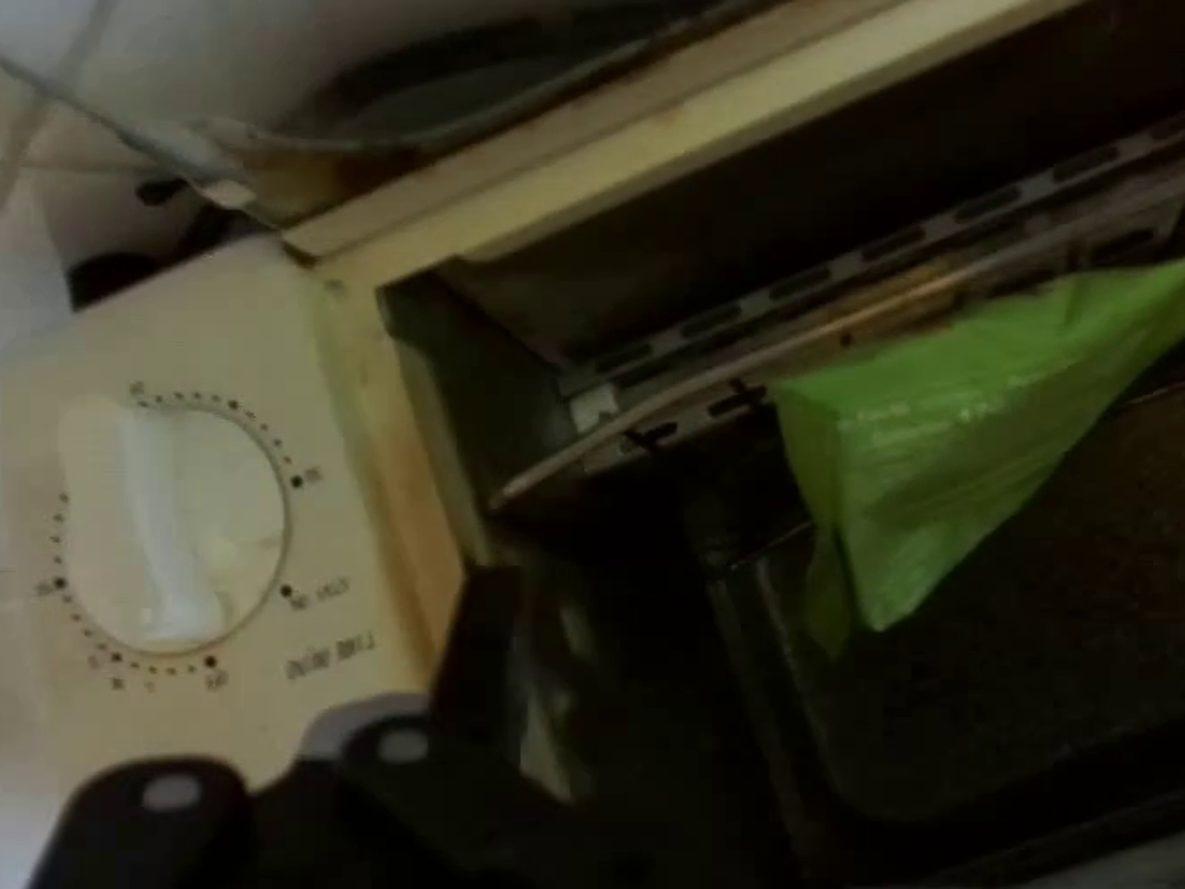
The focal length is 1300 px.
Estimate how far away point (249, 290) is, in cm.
20.9
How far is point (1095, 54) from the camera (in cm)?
25.0
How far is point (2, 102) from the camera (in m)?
0.198
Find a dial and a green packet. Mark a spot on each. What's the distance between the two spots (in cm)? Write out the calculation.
Dial: at (173, 479), depth ≈ 20.2 cm
Green packet: at (931, 425), depth ≈ 21.7 cm
Difference across the image ≈ 12.1 cm
Depth difference = 21.7 - 20.2 = 1.5 cm
Total distance = √(difference across the image² + depth difference²) = √(12.1² + 1.5²) = 12.2 cm
